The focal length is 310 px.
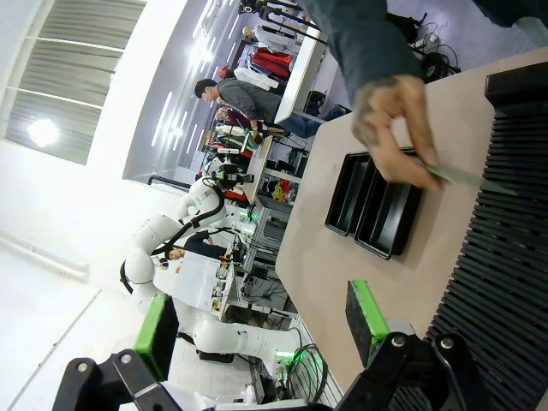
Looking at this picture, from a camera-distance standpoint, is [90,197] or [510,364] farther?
[90,197]

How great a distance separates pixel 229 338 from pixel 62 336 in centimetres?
309.1

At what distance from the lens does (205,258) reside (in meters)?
2.920

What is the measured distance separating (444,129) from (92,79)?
5.017 m

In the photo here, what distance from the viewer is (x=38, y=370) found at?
209.0cm

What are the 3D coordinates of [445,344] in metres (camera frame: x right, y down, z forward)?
(0.057, 0.044, 0.088)

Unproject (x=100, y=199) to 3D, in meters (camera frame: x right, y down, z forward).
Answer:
(-2.660, -0.223, 4.182)

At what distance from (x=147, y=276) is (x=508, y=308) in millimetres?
1033

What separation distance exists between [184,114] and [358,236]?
639.7 cm

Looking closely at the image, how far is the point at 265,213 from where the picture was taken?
107.63 inches

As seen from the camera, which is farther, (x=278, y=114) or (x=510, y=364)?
(x=278, y=114)

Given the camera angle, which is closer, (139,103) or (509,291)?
(509,291)

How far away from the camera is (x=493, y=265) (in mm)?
277

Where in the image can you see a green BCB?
(462, 179)

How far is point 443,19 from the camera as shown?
5.552ft

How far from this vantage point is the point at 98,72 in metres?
3.869

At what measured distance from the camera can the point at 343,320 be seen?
0.591 meters

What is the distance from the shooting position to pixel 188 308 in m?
1.046
